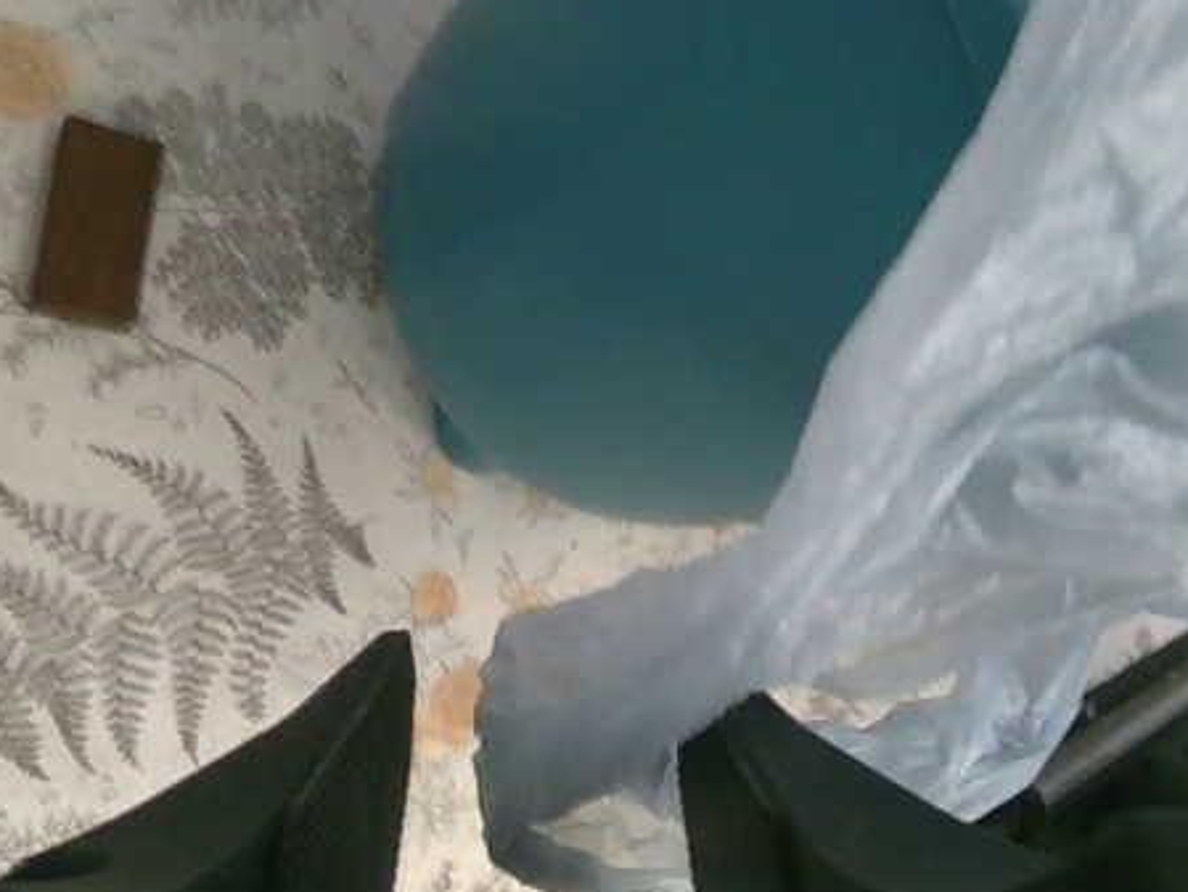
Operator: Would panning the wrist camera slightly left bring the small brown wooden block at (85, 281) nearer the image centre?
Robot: yes
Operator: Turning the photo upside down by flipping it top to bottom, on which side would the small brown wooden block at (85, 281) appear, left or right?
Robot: left
